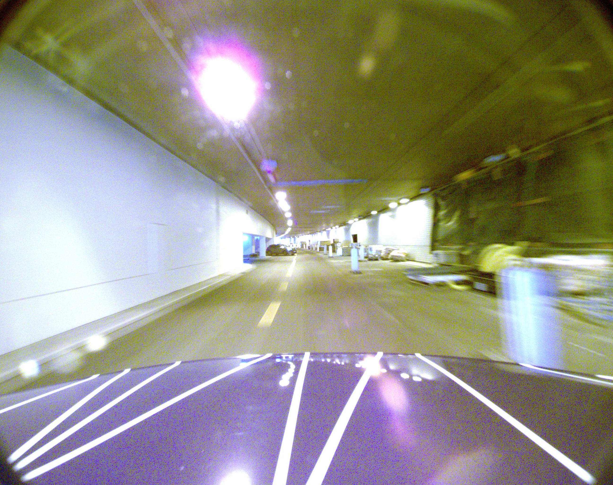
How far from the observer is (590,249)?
5.71 m

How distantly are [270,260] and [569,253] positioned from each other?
63.4ft

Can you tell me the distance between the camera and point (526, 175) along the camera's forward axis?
7179 millimetres

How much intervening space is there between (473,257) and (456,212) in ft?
8.04

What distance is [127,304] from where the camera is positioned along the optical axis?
5021 millimetres

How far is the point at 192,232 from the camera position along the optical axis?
7918 mm

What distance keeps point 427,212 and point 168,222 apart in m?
13.5

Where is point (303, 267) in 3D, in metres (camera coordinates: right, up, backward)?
(-0.27, -1.53, -14.75)

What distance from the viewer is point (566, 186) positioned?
616 centimetres

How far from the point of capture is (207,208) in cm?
915

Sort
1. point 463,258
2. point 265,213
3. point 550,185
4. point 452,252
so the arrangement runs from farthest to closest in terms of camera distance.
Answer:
1. point 265,213
2. point 452,252
3. point 463,258
4. point 550,185

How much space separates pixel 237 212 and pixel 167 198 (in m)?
6.85

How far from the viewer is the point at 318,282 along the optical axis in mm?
8943

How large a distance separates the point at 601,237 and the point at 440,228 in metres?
6.48

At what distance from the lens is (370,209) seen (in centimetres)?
1945

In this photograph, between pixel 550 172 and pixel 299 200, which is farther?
pixel 299 200

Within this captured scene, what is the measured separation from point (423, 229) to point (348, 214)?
9686mm

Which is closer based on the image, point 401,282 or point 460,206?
point 401,282

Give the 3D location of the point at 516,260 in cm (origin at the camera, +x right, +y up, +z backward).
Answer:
(730, -53, -752)

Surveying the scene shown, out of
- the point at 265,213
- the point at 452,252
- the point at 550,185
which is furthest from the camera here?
the point at 265,213

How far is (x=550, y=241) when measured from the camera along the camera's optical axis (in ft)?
21.6

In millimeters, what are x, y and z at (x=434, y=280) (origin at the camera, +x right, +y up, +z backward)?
(4119, -1153, -6983)

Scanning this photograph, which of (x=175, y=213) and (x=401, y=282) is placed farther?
(x=401, y=282)
